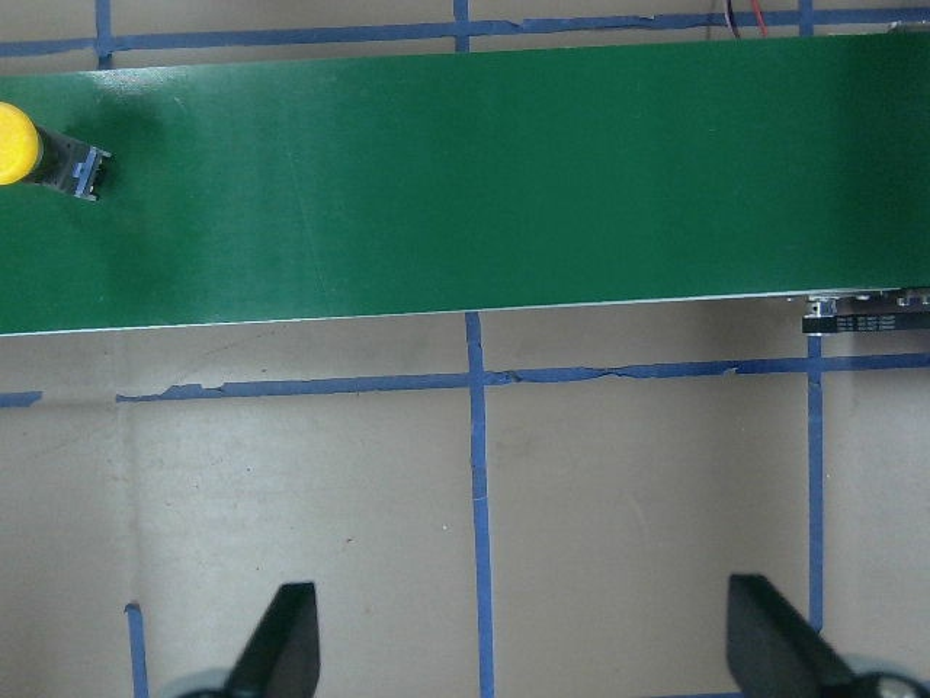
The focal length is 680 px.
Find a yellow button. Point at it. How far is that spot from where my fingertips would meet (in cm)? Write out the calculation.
Where the fingertips would meet: pixel (517, 592), depth ~ 16.0 cm
Yellow button: pixel (21, 146), depth ~ 33.2 cm
Ahead = object depth - fingertip depth = 33.2 - 16.0 = 17.2 cm
Right of the fingertips ~ -23.3 cm
Down from the fingertips ~ -15.8 cm
Total distance = sqrt(ahead**2 + right**2 + down**2) = sqrt(17.2**2 + (-23.3)**2 + (-15.8)**2) = 33.0 cm
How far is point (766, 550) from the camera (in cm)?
48.5
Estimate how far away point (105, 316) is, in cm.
39.6
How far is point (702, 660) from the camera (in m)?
0.49
